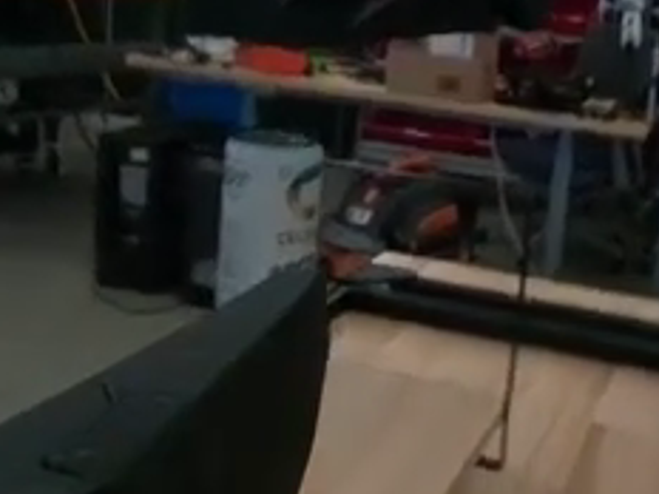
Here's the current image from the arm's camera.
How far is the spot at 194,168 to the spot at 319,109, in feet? 1.7
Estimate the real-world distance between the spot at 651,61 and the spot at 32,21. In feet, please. 8.5
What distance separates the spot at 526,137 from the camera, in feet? 10.3
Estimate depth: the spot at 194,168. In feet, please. 11.4
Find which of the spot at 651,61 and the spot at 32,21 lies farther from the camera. spot at 32,21
